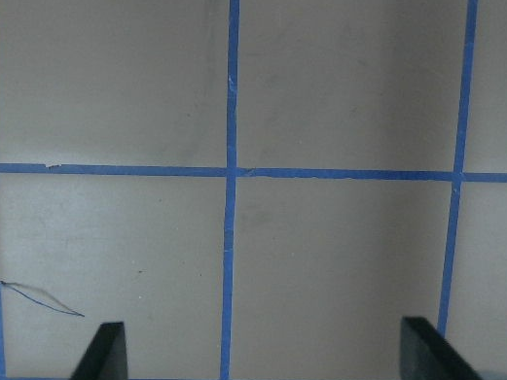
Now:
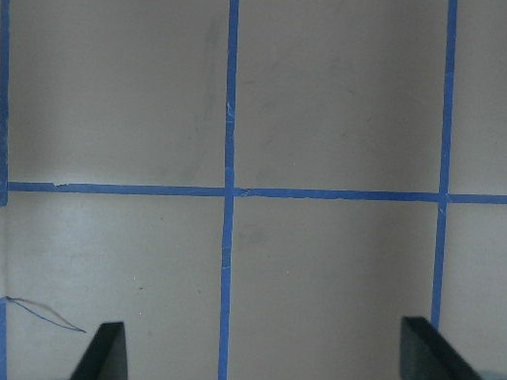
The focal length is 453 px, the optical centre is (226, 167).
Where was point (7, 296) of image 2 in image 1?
[1, 281]
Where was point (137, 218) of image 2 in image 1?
[135, 200]
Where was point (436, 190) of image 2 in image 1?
[450, 169]
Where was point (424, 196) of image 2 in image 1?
[438, 175]
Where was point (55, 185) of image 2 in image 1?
[47, 166]
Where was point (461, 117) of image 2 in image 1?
[480, 90]
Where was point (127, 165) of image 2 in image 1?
[123, 145]
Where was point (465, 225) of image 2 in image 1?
[480, 206]
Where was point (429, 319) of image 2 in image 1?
[439, 301]
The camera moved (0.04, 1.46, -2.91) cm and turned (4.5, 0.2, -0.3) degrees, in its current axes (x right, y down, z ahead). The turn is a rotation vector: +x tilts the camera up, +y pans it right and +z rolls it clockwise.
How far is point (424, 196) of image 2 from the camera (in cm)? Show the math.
Same point in image 1: (438, 175)
Lens distortion: small
Without the rotation = (438, 175) rotated by (-4.5, -0.2, 0.3) degrees = (437, 212)
Shift in y = 212 − 196 = 16 px
Pixels from centre = 212 − 167 = 45 px
Depth = (focal length × move down − pixels from centre × move ahead) / shift = (453 × 1.46 − 45 × (-2.91)) / 16 = (661.38 − (-130.95)) / 16 = 792.33 / 16 = 49.5 cm
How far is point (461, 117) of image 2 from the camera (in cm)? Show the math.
Same point in image 1: (480, 90)
Lens distortion: small
Without the rotation = (480, 90) rotated by (-4.5, -0.2, 0.3) degrees = (476, 128)
Shift in x = 476 − 461 = 15 px
Pixels from centre = 476 − 226 = 250 px
Depth = (focal length × move right − pixels from centre × move ahead) / shift = (453 × 0.04 − 250 × (-2.91)) / 15 = (18.12 − (-727.5)) / 15 = 745.62 / 15 = 49.7 cm
